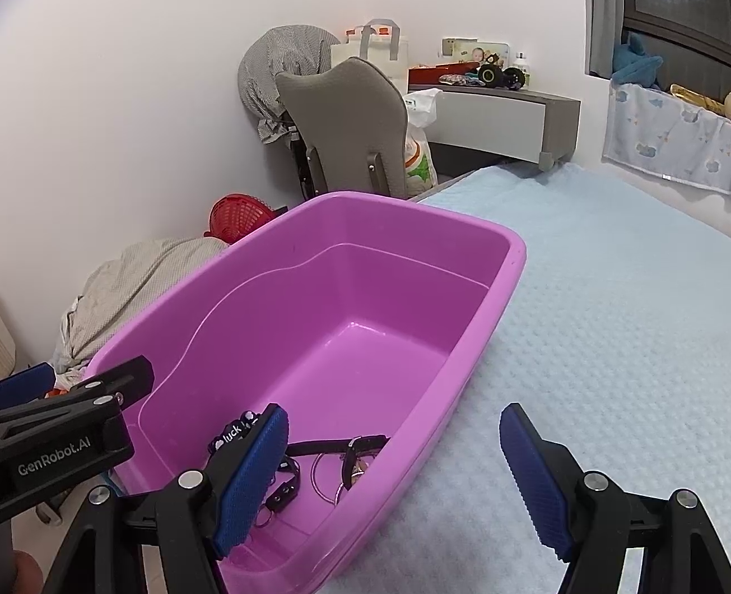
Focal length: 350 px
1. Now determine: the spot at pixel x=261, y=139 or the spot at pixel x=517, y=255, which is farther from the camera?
The spot at pixel x=261, y=139.
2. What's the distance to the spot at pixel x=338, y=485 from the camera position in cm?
31.1cm.
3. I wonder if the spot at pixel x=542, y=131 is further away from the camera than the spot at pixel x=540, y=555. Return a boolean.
True
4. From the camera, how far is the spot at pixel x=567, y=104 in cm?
84.9cm.
